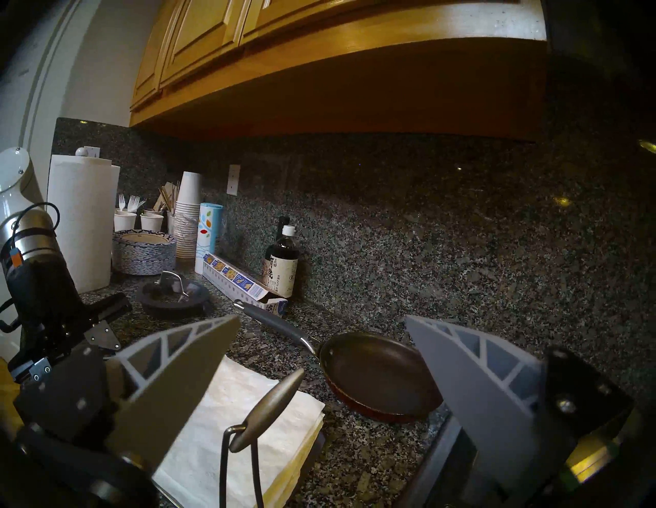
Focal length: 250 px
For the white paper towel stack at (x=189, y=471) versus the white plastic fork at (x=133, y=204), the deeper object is the white plastic fork.
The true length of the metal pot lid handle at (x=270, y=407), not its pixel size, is 5.7 cm.
